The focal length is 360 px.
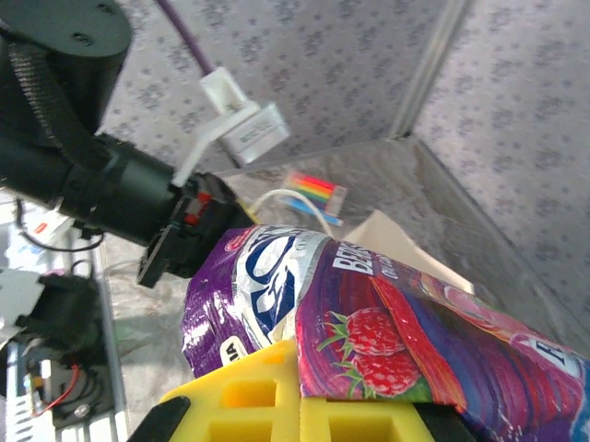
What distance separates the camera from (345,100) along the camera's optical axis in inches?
30.76

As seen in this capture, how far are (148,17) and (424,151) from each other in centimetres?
63.1

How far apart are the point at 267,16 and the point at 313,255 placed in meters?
0.585

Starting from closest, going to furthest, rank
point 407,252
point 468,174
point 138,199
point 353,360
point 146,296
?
point 353,360, point 138,199, point 407,252, point 146,296, point 468,174

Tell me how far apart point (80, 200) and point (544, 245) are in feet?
2.458

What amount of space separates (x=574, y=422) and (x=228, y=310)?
85 millimetres

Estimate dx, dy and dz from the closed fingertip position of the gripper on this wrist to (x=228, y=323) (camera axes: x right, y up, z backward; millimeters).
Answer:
(-21, 5, -12)

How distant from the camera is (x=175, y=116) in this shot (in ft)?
2.108

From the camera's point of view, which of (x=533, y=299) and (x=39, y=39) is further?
(x=533, y=299)

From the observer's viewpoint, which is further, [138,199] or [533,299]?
[533,299]

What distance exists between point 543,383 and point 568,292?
0.729m

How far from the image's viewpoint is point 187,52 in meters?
0.563

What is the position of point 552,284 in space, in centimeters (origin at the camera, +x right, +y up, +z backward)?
(48.1, -11.8, -66.8)

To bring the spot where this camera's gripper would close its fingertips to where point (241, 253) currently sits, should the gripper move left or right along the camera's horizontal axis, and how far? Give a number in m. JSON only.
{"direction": "left", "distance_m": 0.019}

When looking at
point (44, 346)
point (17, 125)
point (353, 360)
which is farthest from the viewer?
point (44, 346)

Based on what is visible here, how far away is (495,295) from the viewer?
63.5 cm

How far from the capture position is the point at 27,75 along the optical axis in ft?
0.438

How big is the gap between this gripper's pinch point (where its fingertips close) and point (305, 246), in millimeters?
29

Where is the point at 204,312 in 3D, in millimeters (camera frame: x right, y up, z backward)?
(-29, -29, -114)

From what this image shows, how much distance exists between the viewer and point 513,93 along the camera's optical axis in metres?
0.649

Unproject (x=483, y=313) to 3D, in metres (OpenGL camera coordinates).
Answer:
(0.047, -0.023, -0.089)

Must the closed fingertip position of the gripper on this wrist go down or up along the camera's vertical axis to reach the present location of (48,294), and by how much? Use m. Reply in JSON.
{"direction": "down", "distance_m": 0.044}

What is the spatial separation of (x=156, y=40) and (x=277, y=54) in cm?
20.4

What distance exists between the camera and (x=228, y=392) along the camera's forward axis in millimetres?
69

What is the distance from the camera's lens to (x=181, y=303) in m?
0.554

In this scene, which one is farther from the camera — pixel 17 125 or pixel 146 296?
pixel 146 296

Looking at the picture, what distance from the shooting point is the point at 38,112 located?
147 millimetres
